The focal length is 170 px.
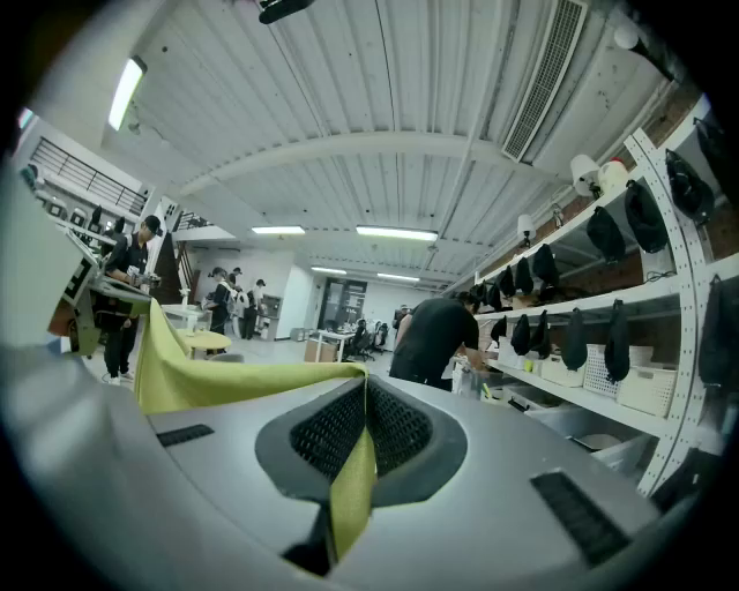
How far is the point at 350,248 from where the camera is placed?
432.2 cm

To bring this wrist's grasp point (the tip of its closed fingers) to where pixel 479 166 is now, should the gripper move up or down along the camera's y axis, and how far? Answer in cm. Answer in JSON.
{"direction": "up", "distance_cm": 132.9}

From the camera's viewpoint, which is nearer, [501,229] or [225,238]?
[501,229]

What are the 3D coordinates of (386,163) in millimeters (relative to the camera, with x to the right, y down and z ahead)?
(200, -1403, 1646)

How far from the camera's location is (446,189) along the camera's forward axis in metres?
1.83

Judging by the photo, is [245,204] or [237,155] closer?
[237,155]

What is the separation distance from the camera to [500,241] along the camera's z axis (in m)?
2.36

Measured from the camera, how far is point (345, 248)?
4.37 m

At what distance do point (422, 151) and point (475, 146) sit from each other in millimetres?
461

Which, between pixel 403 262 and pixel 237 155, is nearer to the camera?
pixel 237 155

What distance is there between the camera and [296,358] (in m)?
3.57

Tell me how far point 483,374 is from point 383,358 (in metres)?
4.07

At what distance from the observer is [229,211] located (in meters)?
2.87

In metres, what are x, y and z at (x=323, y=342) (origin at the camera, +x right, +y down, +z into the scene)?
(-0.935, 1.073, 3.565)

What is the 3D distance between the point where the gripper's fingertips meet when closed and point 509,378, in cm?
205.8

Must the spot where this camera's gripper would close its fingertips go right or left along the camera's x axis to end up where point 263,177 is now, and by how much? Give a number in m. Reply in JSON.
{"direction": "left", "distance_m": 1.466}

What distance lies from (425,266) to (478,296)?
2.81 meters

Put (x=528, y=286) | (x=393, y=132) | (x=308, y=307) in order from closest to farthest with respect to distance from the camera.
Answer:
(x=528, y=286) → (x=393, y=132) → (x=308, y=307)

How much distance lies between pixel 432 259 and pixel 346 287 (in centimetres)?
277.3

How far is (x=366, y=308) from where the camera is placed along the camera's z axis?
5.38 metres

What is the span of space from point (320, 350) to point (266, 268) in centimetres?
322.4

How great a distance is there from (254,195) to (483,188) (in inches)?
132.44

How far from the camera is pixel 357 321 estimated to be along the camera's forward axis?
5.29 metres

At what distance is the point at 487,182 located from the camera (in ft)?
5.01

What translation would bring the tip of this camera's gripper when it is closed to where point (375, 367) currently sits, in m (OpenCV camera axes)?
(0.201, 1.800, 3.942)

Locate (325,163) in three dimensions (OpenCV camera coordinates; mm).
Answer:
(-500, -1504, 1740)

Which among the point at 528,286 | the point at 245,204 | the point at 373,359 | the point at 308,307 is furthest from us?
the point at 308,307
